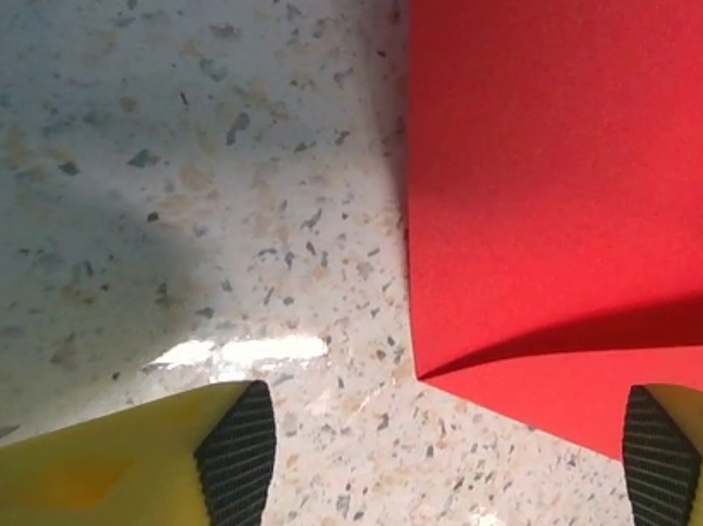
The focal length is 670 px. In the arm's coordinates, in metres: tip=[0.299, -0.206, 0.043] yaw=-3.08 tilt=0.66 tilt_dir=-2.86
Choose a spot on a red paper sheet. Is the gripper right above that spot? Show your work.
Red paper sheet: pixel (638, 6)
Spot straight below the gripper: (337, 315)
Error right in the image ≈ 0.045 m
Error up in the image ≈ 0.052 m
Image right, in the arm's axes = (cos(yaw), sin(yaw)) = (cos(-3.08), sin(-3.08)) = (-0.998, -0.062)
Image up, in the arm's axes = (-sin(yaw), cos(yaw)) = (0.062, -0.998)
Move = error right · image right + error up · image up = 0.045 · (-0.998, -0.062) + 0.052 · (0.062, -0.998) = (-0.042, -0.055) m
Target = tip + move = (0.299, -0.206) + (-0.042, -0.055) = (0.257, -0.261) m
Length of the move = √((-0.042)² + (-0.055)²) = 0.069 m
Lined up (within 0.02 m)? 0.069 ≥ 0.02, so no
